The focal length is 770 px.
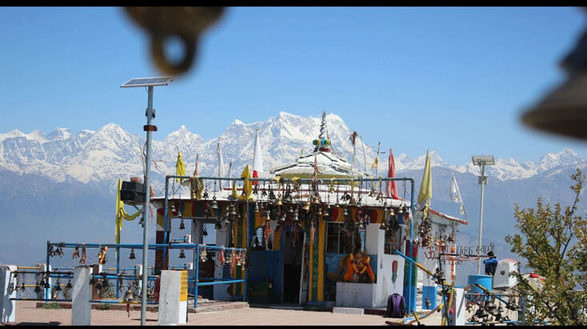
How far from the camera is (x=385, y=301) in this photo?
21.3 metres

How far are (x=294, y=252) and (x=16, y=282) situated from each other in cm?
891

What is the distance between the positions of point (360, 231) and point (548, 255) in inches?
301

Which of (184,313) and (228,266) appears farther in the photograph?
(228,266)

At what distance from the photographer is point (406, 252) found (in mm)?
21594

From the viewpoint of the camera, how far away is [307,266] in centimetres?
2142

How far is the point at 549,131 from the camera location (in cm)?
208

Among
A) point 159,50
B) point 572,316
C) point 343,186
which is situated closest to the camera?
point 159,50

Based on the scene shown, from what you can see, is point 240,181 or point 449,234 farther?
point 449,234

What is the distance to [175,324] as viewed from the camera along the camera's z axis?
15008mm

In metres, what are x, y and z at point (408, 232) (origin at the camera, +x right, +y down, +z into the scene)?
(3.17, 1.87, 21.08)

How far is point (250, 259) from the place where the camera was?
22.2 m

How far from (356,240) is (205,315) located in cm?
540

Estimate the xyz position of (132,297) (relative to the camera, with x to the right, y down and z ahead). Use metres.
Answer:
(-3.54, 2.92, 16.84)

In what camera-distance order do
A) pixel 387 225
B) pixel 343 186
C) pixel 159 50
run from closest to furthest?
pixel 159 50, pixel 387 225, pixel 343 186

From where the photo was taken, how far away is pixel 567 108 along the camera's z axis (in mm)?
2025

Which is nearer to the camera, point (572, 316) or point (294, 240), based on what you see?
point (572, 316)

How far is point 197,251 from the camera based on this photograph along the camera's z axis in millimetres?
17891

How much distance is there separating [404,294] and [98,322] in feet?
28.8

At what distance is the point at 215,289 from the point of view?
2225 cm

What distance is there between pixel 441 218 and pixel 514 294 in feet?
26.1

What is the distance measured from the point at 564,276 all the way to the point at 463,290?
1.90 m

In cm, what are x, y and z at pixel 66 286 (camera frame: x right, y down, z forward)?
(-526, 284, 1780)
